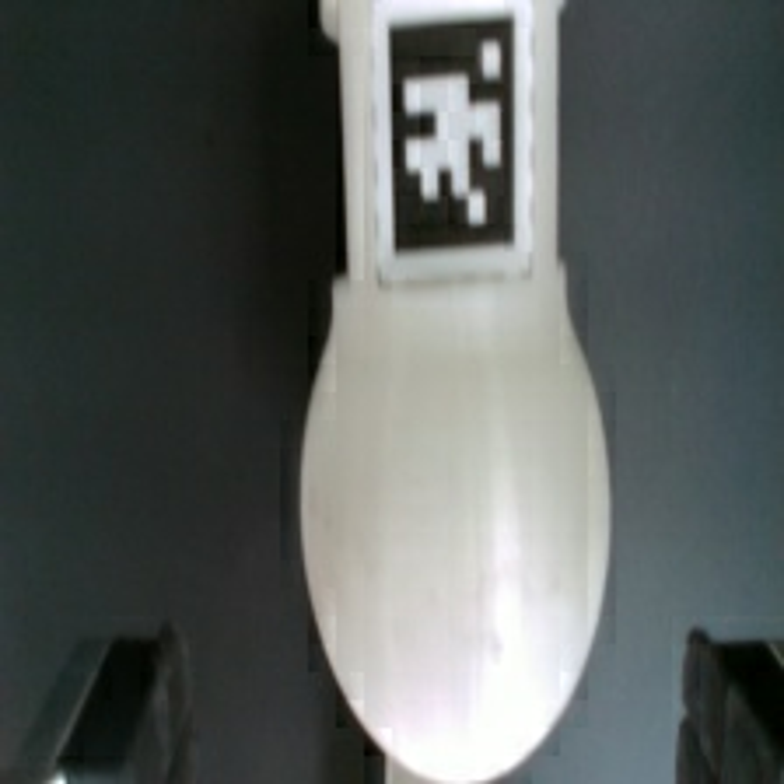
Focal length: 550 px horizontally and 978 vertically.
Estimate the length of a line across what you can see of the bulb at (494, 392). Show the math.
Physical size: about 5.0 cm
Edge pixels: (313, 392), (593, 392)
Size in the image = 593 - 313 = 280 px
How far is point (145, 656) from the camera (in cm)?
7.6
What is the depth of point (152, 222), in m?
0.13
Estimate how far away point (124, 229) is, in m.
0.13
